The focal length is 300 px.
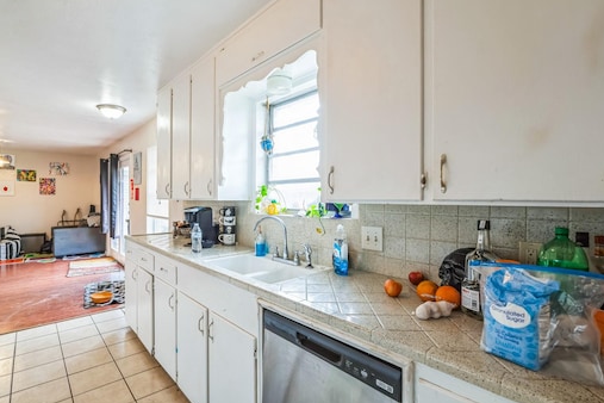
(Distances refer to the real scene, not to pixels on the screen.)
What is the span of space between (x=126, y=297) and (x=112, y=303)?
38.3 inches

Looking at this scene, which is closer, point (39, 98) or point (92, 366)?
point (92, 366)

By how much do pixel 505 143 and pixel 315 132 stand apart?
129 centimetres

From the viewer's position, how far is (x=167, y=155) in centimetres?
281

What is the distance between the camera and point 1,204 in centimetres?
621

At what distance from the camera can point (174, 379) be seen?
6.65 ft

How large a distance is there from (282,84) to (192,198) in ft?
3.93

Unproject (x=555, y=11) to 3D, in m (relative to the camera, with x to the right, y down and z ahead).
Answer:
(0.65, -0.49, 0.80)

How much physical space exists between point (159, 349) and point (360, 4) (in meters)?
2.51

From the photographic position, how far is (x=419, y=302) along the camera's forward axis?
116 centimetres

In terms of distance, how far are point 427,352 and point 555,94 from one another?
2.41ft

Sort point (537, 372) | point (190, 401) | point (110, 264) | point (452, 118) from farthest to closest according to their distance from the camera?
point (110, 264) → point (190, 401) → point (452, 118) → point (537, 372)

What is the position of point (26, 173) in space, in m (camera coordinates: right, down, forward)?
(-6.23, -0.64, 6.52)

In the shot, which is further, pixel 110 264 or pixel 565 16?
pixel 110 264

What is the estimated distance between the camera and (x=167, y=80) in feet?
8.83

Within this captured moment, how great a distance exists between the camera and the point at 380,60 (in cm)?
115

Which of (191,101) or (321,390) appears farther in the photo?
(191,101)

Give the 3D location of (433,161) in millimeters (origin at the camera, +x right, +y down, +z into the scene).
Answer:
(436, -137, 1042)

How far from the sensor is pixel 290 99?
2.22m

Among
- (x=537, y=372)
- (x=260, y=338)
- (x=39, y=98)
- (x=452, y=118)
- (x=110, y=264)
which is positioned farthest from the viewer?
(x=110, y=264)

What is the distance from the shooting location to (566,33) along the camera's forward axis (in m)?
0.79

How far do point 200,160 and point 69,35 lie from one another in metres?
1.15

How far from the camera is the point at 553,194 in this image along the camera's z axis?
83 cm
